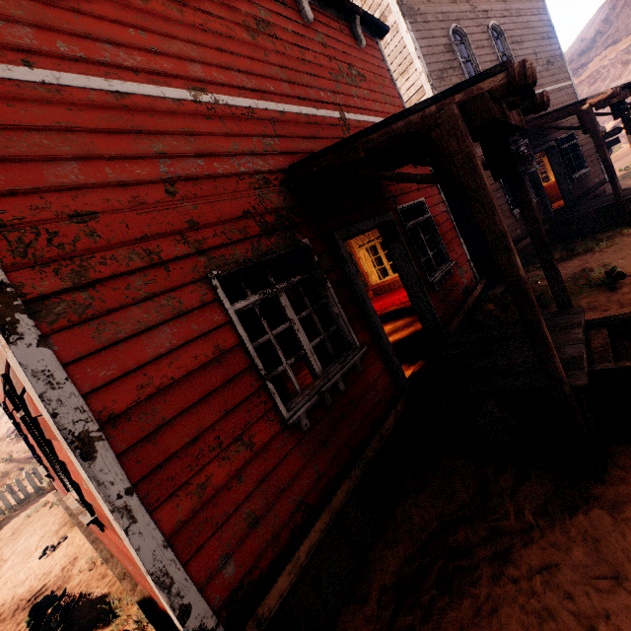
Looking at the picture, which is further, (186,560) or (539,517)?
(539,517)

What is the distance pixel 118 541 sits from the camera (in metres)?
2.57

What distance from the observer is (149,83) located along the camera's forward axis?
9.11 ft

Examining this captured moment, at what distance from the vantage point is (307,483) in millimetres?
2881

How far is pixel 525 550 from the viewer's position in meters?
2.69

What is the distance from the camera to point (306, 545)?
261 centimetres

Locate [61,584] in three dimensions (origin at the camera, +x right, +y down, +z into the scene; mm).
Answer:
(-4435, 4694, 5512)

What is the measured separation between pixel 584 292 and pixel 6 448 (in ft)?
84.7

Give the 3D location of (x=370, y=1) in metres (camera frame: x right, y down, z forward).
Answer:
(1.47, -8.44, 8.48)

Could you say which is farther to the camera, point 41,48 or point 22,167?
point 41,48

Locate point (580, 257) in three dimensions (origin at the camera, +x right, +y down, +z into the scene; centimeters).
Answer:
(676, -147, 805)

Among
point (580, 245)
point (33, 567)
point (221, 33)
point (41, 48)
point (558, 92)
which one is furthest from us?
point (558, 92)

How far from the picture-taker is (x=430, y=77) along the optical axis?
8258 mm

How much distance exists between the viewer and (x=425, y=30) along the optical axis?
8406 mm

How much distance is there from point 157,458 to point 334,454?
5.62 ft

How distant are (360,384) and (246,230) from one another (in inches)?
84.6

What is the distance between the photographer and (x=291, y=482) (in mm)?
2777

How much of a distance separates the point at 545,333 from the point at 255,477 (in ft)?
8.97

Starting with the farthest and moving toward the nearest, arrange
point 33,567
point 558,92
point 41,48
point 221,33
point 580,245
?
1. point 558,92
2. point 580,245
3. point 33,567
4. point 221,33
5. point 41,48

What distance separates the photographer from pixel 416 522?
3.41 metres

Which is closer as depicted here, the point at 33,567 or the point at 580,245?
the point at 33,567

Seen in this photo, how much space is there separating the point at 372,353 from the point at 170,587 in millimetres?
2909

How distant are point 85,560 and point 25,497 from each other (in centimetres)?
784
